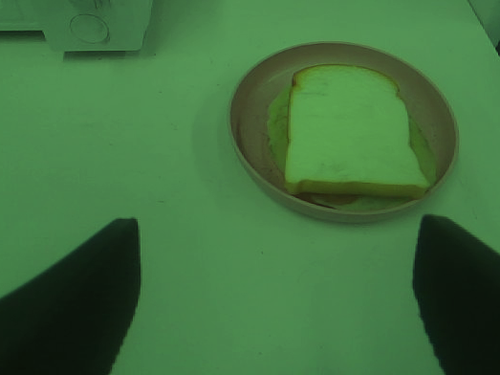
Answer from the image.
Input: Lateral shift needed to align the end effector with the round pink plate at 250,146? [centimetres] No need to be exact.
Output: About 2 centimetres to the left.
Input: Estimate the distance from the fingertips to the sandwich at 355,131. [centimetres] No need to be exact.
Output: The fingertips are 29 centimetres from the sandwich at 355,131.
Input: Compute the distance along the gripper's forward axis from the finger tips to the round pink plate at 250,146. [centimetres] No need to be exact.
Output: I'd say 30 centimetres.
